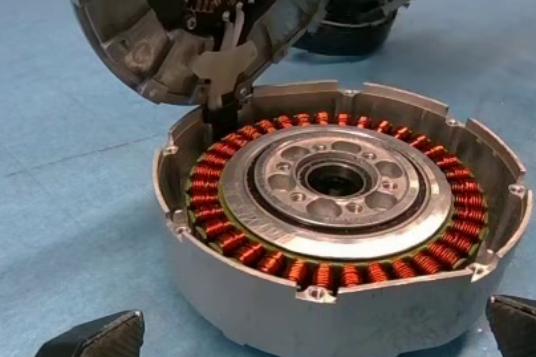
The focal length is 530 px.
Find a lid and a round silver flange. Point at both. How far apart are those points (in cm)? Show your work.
Lid: at (187, 11), depth ~ 13.2 cm
Round silver flange: at (388, 206), depth ~ 13.6 cm
Difference in the image plane ~ 7.2 cm
Depth difference = 13.6 - 13.2 = 0.4 cm
Distance = sqrt(difference in the image plane**2 + depth difference**2) = sqrt(7.2**2 + 0.4**2) = 7.2 cm
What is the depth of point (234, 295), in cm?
11.2
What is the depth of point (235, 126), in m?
0.162
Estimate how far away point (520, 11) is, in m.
0.302
